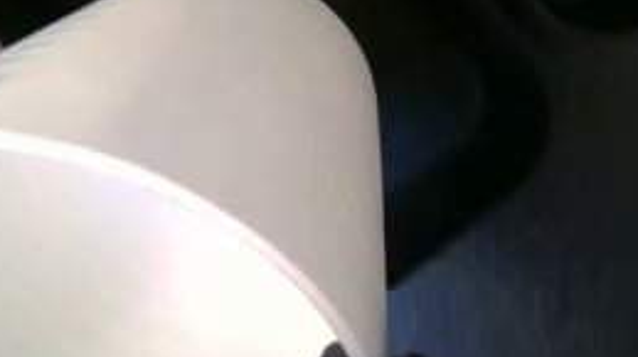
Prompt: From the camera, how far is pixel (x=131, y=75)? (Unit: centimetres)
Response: ~9.1 cm.

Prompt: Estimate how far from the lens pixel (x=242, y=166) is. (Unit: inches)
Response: ~3.3 in.

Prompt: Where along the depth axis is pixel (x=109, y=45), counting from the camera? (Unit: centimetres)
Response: ~9.9 cm.

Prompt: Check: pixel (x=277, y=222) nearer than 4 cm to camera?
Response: No.

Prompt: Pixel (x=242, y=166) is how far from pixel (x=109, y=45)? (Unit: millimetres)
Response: ~28 mm.

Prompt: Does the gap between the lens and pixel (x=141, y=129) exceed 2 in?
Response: Yes.

